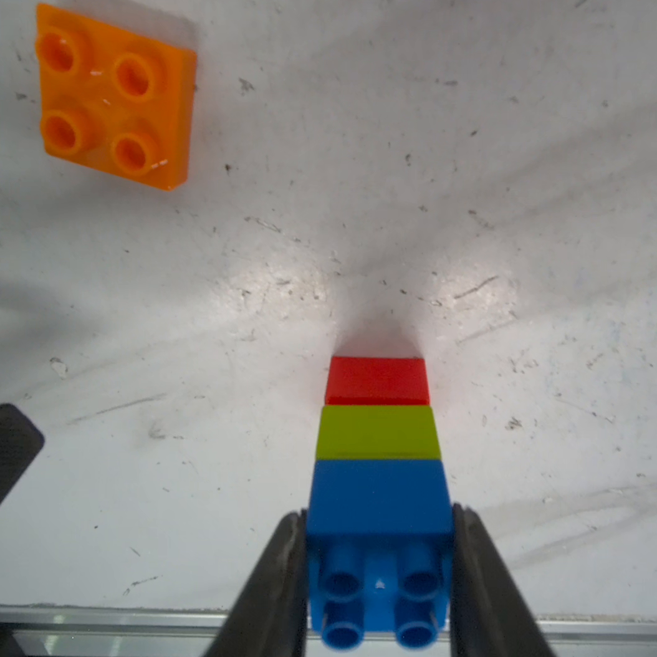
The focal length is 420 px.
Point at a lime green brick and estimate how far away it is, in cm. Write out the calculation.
Pixel: (362, 432)
Endpoints: (319, 432), (436, 432)
Apparent size = 436 - 319 = 117 px
True size ≈ 3.0 cm
Depth = focal length · true size / apparent size = 420 · 3.0 / 117 = 10.8 cm
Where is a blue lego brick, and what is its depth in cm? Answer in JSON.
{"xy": [379, 518], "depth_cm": 8.6}
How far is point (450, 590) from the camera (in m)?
0.086
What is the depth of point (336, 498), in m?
0.090
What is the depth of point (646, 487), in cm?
16.1
